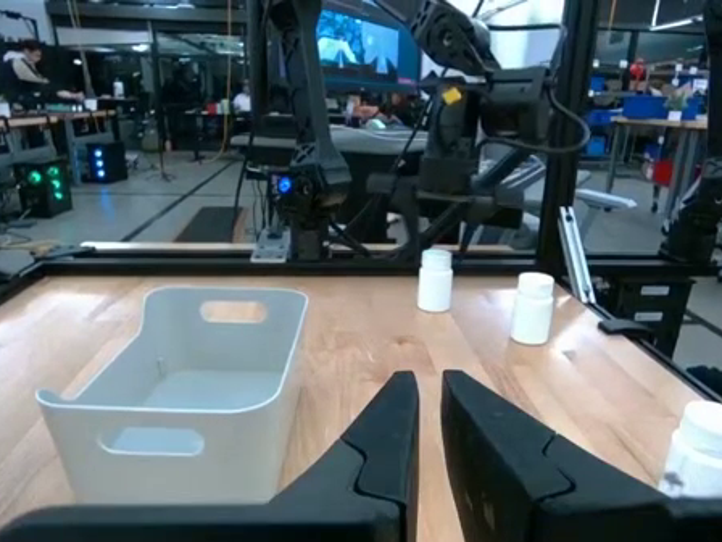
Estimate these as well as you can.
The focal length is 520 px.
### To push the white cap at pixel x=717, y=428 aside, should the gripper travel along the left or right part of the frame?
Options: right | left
right

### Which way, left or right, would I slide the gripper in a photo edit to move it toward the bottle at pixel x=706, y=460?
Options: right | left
right

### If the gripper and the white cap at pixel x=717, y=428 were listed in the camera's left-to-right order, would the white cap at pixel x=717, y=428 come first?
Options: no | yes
no

